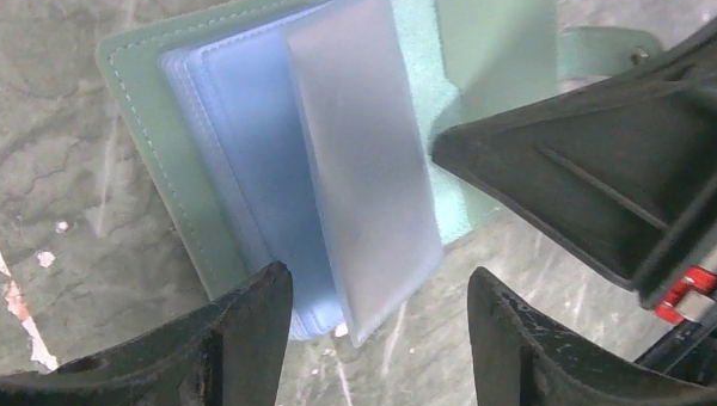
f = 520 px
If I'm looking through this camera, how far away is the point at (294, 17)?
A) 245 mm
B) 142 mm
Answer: B) 142 mm
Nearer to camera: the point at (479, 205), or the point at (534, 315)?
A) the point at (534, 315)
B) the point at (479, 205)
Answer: A) the point at (534, 315)
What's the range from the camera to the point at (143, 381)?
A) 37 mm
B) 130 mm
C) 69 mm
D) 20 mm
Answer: C) 69 mm
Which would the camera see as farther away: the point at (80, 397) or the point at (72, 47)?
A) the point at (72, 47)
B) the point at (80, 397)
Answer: A) the point at (72, 47)
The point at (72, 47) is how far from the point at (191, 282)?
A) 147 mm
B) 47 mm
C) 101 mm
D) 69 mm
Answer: D) 69 mm
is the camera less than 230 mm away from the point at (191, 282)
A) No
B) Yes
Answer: B) Yes
